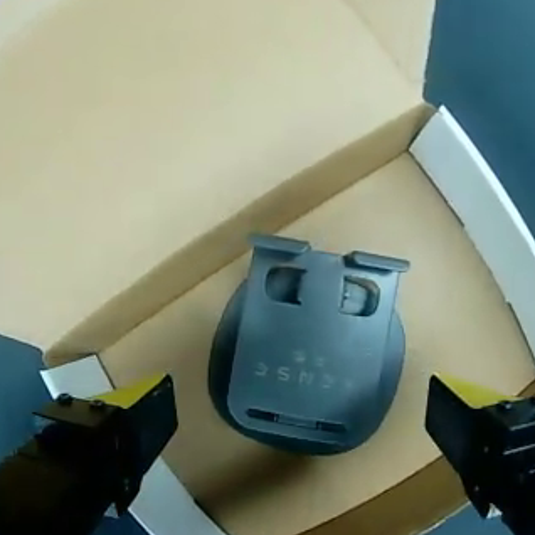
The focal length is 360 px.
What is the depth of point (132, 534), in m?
0.149
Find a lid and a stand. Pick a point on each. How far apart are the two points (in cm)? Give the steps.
Lid: pixel (152, 96), depth ≈ 12.0 cm
Stand: pixel (305, 367), depth ≈ 14.0 cm
Difference across the image ≈ 12.4 cm
Depth difference = 14.0 - 12.0 = 2.0 cm
Distance = sqrt(difference across the image^2 + depth difference^2) = sqrt(12.4^2 + 2.0^2) = 12.6 cm
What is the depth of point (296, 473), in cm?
15.3
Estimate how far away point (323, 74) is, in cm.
12.6
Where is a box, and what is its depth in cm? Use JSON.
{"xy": [503, 256], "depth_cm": 14.6}
